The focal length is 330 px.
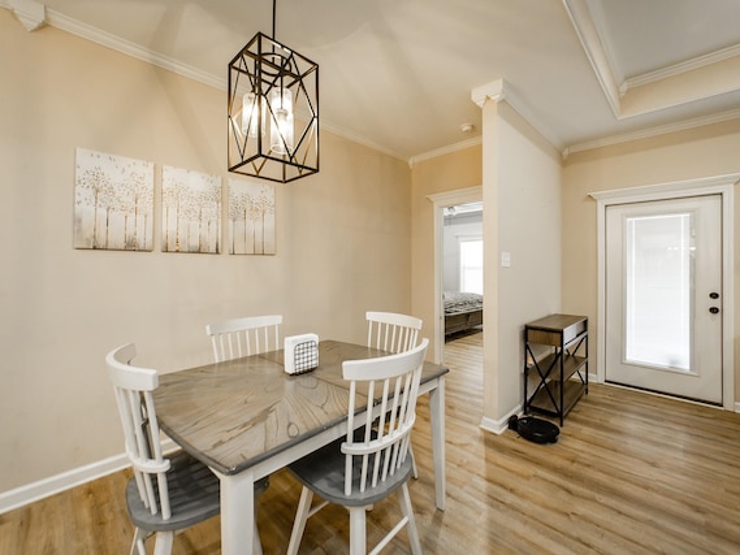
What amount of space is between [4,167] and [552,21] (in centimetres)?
312

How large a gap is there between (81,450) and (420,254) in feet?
11.7

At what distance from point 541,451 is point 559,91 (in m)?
2.73

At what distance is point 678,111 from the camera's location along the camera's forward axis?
9.44 feet

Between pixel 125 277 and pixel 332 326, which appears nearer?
pixel 125 277

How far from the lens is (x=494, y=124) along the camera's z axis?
2567 mm

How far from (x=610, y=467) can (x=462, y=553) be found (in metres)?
1.31

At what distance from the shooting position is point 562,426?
105 inches

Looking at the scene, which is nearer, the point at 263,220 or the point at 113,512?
the point at 113,512

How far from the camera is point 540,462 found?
2.20 meters

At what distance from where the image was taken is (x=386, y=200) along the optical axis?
396 cm

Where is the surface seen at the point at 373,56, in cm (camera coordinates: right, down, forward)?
(2, -150, 226)

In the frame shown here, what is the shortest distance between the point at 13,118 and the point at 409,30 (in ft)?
7.43

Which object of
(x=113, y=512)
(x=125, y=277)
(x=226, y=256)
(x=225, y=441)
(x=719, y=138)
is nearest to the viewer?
(x=225, y=441)

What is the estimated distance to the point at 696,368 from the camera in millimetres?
3136

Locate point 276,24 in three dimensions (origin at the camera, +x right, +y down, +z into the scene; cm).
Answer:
(-56, -151, 197)

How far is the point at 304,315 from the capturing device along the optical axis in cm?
310

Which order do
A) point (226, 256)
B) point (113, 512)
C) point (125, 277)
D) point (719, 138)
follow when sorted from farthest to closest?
point (719, 138) > point (226, 256) > point (125, 277) > point (113, 512)

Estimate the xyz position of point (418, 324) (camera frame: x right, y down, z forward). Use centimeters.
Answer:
(30, 29, 208)

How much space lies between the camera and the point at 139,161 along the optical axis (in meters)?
2.11

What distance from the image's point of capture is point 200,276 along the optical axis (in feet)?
7.88

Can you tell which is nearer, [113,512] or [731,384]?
[113,512]

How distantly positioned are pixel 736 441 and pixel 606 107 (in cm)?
275
